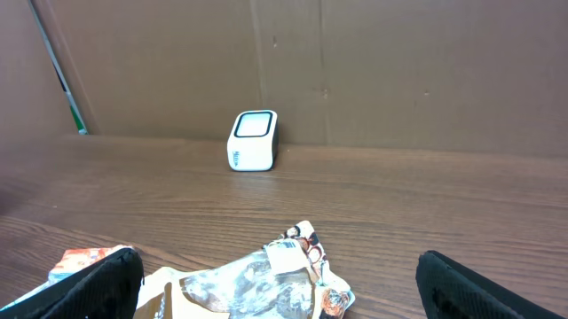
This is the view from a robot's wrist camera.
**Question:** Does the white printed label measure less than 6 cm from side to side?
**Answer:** yep

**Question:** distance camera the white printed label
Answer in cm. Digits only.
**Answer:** 30.9

